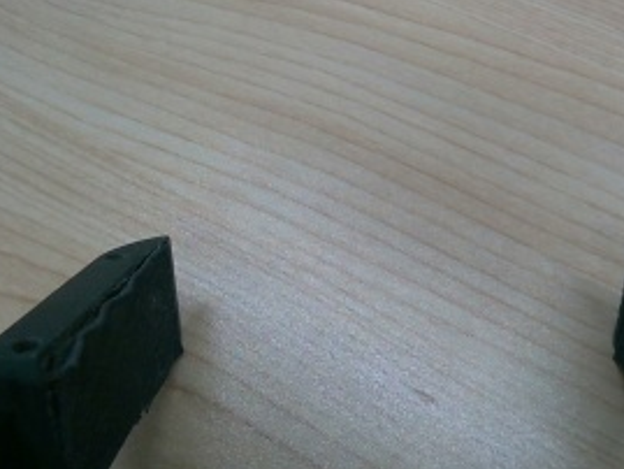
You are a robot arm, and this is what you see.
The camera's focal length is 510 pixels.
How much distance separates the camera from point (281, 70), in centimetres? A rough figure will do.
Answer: 13 cm.
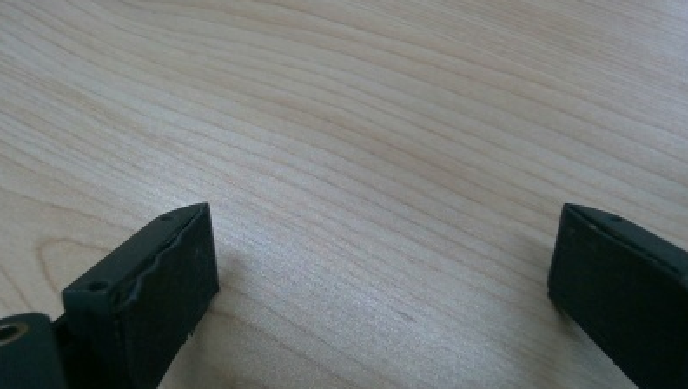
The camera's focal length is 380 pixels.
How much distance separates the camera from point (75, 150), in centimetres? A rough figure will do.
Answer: 12 cm.
